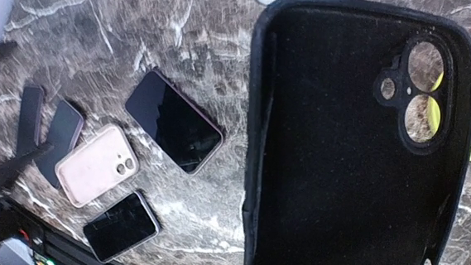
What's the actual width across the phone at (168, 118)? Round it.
7cm.
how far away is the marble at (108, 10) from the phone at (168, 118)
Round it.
22cm.
